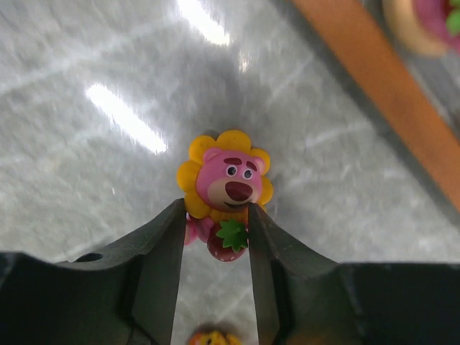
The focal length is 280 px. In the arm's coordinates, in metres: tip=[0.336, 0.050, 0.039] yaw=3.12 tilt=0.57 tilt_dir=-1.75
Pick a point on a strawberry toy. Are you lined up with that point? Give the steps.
Strawberry toy: pixel (227, 241)
Spot straight below the gripper: (217, 207)
Gap right in the image ≈ 0.003 m
Gap up in the image ≈ -0.012 m
Image right, in the arm's axes = (cos(yaw), sin(yaw)) = (cos(3.12), sin(3.12)) = (-1.000, 0.022)
Image up, in the arm's axes = (-sin(yaw), cos(yaw)) = (-0.022, -1.000)
Move = gap right * image right + gap up * image up = 0.003 * (-1.000, 0.022) + (-0.012) * (-0.022, -1.000) = (-0.003, 0.012) m
Target = tip + move = (0.336, 0.050) + (-0.003, 0.012) = (0.333, 0.062) m
Length of the move = sqrt((-0.003)^2 + 0.012^2) = 0.012 m
Lined up (within 0.02 m)? 0.012 < 0.02, so yes
